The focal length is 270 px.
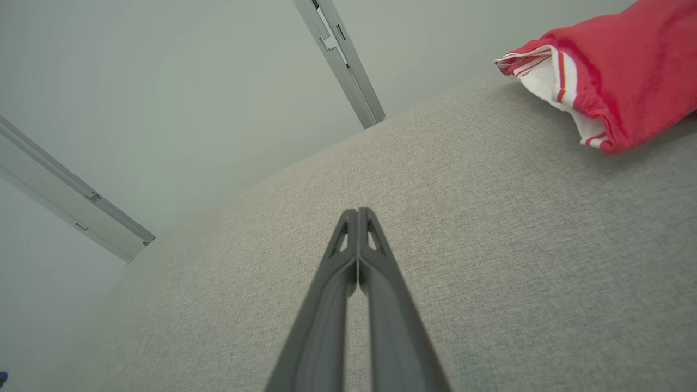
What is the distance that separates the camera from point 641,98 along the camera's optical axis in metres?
0.17

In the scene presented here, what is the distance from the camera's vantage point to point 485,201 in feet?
0.71

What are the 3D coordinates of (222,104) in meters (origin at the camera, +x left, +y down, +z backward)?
(0.350, -0.255, -0.752)

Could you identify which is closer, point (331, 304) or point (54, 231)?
point (331, 304)

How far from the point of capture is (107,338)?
0.38 m

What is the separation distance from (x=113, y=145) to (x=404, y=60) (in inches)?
36.49

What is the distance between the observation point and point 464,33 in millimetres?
630

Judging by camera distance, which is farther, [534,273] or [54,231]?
[54,231]

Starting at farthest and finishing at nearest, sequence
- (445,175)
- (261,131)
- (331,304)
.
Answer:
(261,131)
(445,175)
(331,304)

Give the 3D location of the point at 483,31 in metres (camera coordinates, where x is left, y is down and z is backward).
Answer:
(-0.325, -0.390, -0.625)

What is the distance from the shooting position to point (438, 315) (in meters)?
0.18

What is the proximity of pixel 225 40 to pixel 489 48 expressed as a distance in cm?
65.0

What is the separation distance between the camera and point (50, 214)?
0.84m

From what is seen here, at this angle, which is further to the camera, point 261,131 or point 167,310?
point 261,131

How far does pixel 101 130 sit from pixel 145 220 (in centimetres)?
38.6

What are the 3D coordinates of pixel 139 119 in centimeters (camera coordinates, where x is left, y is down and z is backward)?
(61.9, -22.6, -78.1)

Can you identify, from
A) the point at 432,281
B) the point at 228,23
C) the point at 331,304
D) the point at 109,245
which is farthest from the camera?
the point at 109,245

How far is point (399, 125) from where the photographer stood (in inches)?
15.69

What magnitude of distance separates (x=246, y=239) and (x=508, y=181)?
31.5 centimetres

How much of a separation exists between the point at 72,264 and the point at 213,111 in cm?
69.6

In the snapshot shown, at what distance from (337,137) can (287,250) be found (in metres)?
0.55

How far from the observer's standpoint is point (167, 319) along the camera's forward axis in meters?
0.33

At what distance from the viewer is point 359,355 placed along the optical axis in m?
0.18
